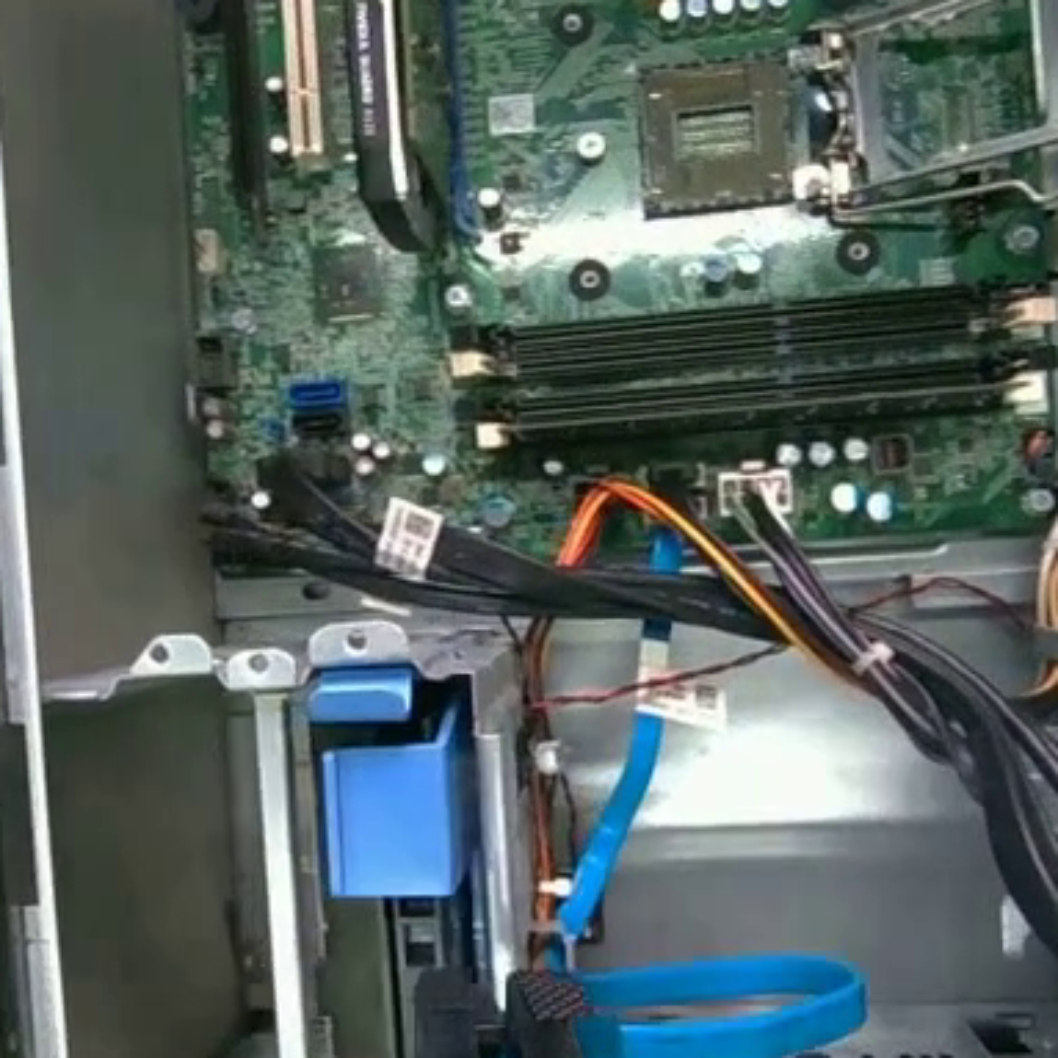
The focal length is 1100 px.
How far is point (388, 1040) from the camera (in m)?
0.20
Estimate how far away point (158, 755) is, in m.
0.29
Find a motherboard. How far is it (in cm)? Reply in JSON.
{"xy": [567, 200], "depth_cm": 32.1}
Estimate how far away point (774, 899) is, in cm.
33.3
